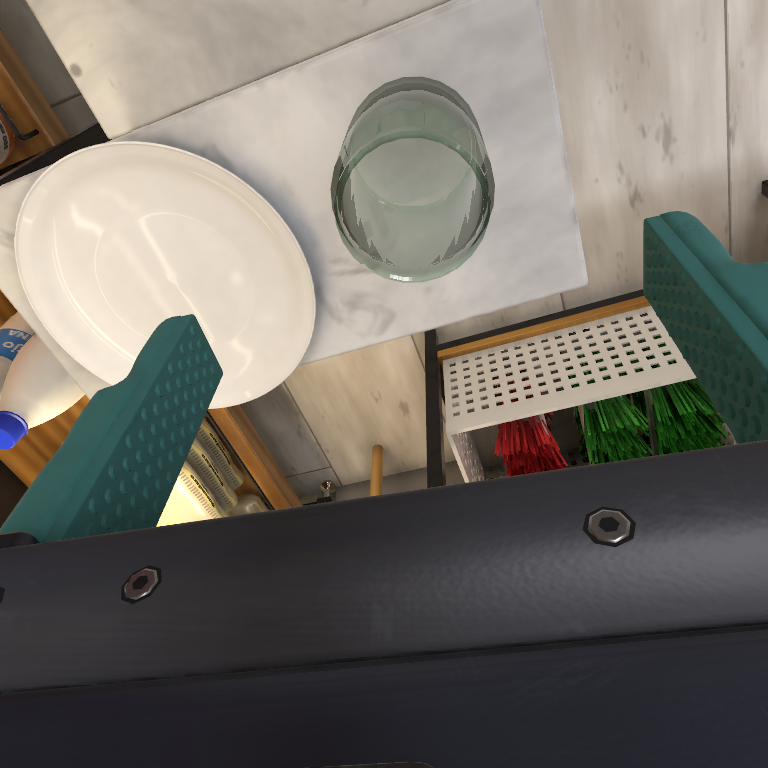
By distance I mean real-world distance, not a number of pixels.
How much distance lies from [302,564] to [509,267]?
1.200ft

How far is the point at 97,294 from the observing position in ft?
1.385

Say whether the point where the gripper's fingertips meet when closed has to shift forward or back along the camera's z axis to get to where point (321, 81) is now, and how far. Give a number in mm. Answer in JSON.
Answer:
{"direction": "forward", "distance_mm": 189}

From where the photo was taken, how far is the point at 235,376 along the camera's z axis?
45.4 cm

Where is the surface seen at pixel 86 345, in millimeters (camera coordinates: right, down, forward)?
(-218, -28, 439)

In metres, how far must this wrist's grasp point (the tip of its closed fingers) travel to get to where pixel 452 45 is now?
0.242

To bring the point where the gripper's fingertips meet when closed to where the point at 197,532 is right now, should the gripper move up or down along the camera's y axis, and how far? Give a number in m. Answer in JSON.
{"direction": "down", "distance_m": 0.038}

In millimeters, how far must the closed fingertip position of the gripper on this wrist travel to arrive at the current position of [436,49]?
241

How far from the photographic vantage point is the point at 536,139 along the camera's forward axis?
1.160 feet

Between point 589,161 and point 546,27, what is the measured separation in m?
0.184

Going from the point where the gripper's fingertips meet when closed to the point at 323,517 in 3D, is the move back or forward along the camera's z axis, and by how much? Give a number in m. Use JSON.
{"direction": "back", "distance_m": 0.083}

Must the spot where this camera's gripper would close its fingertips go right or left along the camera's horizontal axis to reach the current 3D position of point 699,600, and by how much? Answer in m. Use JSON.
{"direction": "right", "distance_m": 0.019}

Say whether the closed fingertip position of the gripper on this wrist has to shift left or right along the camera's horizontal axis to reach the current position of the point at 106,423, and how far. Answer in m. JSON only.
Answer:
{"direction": "left", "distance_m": 0.063}

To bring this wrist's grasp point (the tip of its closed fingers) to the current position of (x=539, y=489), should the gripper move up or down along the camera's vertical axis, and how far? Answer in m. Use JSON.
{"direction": "down", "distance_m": 0.032}

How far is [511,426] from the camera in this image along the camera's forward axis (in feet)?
2.691

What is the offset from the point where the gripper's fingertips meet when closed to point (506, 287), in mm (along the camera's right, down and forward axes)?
(77, -46, 261)

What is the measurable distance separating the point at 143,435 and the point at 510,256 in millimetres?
321

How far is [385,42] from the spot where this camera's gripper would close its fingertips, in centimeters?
24.2

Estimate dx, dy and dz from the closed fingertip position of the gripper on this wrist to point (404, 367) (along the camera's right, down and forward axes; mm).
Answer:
(29, -9, 915)

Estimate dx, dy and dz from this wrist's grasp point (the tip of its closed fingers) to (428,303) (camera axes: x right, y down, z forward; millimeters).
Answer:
(24, -36, 271)
